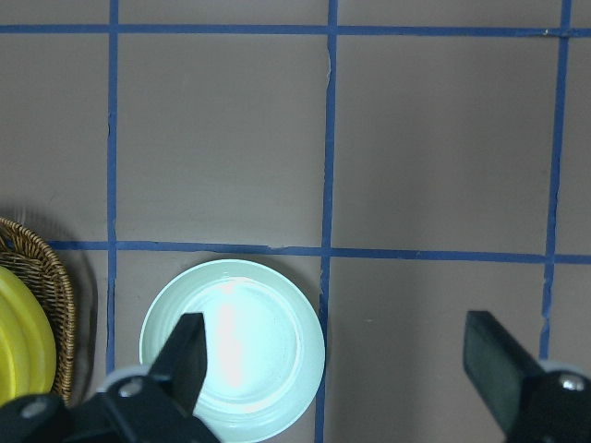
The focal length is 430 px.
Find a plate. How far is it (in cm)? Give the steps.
Pixel: (263, 332)
Opposite edges: (172, 280), (306, 409)
Apparent span = sqrt((306 - 172)^2 + (409 - 280)^2) = 186 px
Actual span ≈ 19.6 cm
Distance = focal length * actual span / apparent span = 430 * 19.6 / 186 = 45.3 cm
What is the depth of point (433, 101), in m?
0.46
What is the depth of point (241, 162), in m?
0.47
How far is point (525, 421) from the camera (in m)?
0.09
